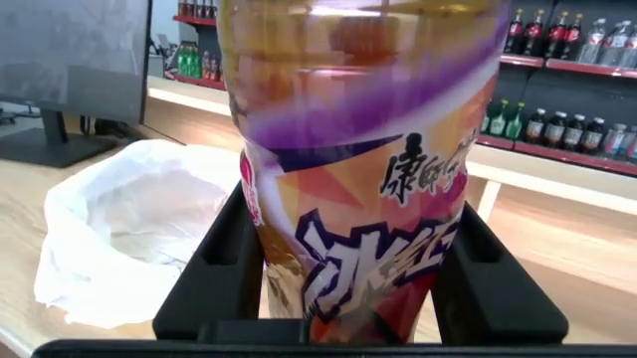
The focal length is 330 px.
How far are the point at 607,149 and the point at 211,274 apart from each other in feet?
6.759

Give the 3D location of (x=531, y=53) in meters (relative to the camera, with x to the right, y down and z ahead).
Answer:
(1.137, -0.659, 1.673)

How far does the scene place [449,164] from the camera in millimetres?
68

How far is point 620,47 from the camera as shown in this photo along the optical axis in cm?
149.7

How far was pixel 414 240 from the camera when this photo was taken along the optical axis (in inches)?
2.92

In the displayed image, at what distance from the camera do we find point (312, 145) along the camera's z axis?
0.203ft

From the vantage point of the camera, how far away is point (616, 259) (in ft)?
1.659

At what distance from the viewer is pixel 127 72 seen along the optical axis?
0.710 meters

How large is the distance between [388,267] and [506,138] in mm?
1956

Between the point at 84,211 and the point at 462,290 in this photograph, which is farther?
the point at 84,211

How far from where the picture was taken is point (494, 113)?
1743 millimetres

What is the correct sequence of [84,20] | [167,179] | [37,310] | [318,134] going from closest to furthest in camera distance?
[318,134], [37,310], [167,179], [84,20]

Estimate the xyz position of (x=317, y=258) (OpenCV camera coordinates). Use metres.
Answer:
(0.001, 0.018, 0.075)

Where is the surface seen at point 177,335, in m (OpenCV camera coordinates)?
(-0.026, 0.030, 0.063)

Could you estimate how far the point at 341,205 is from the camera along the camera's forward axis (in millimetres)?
67

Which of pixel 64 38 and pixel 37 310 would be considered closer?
pixel 37 310

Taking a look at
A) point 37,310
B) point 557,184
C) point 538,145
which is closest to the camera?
point 37,310

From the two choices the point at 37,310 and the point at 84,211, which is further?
the point at 84,211

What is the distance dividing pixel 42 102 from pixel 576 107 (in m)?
2.260

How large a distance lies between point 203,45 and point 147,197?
7.112 feet

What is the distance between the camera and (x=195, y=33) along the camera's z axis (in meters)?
2.366

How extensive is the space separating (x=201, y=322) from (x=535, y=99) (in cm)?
219.4

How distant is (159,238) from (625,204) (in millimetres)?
654
